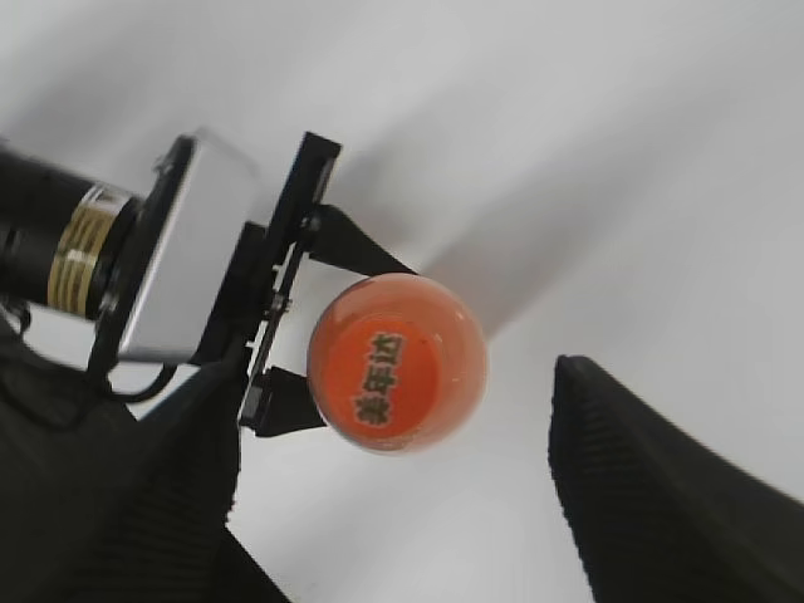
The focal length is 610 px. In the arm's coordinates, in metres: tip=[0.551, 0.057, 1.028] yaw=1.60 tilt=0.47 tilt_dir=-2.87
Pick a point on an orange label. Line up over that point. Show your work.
Orange label: pixel (383, 371)
Where the gripper would land: (411, 386)
Gap right in the image ≈ -0.007 m
Gap up in the image ≈ 0.003 m
Image right, in the arm's axes = (cos(yaw), sin(yaw)) = (cos(1.60), sin(1.60)) = (-0.029, 1.000)
Image up, in the arm's axes = (-sin(yaw), cos(yaw)) = (-1.000, -0.029)
Move = gap right * image right + gap up * image up = -0.007 * (-0.029, 1.000) + 0.003 * (-1.000, -0.029) = (-0.003, -0.007) m
Goal = tip + move = (0.551, 0.057) + (-0.003, -0.007) = (0.548, 0.050) m
Length of the move = sqrt((-0.003)^2 + (-0.007)^2) = 0.008 m
Lined up before the move (within 0.02 m)? 0.008 < 0.02, so yes
